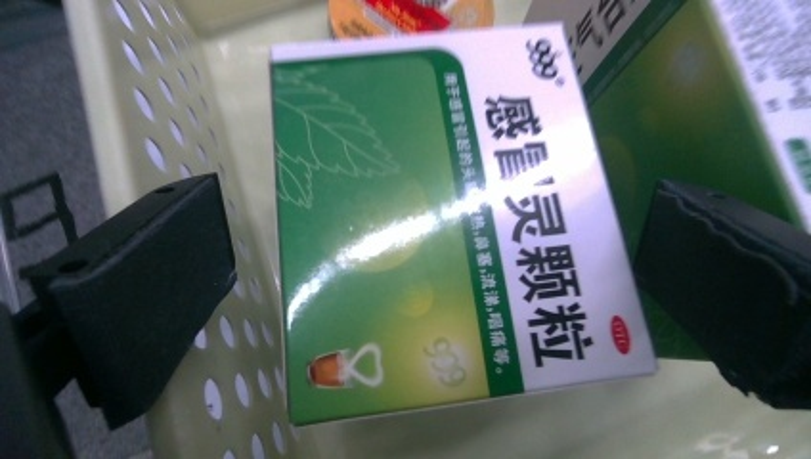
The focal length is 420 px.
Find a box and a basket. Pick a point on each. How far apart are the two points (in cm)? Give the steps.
Box: pixel (460, 301), depth ~ 8.5 cm
Basket: pixel (171, 54), depth ~ 14.2 cm
Difference in the image plane ~ 11.9 cm
Depth difference = 14.2 - 8.5 = 5.7 cm
Straight-line distance = sqrt(difference in the image plane**2 + depth difference**2) = sqrt(11.9**2 + 5.7**2) = 13.2 cm
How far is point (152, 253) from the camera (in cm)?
6.4
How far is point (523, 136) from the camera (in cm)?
9.6
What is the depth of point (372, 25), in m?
0.17
